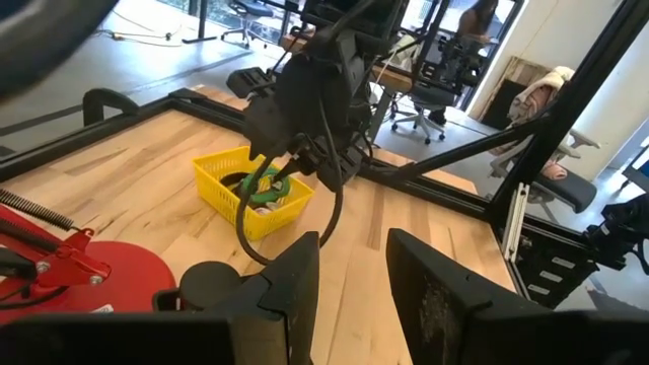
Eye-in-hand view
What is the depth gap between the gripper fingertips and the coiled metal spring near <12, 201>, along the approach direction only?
~12.5 centimeters
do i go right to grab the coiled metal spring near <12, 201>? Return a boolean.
false
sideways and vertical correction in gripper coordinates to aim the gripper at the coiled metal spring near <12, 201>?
left by 24.3 centimeters and down by 3.8 centimeters
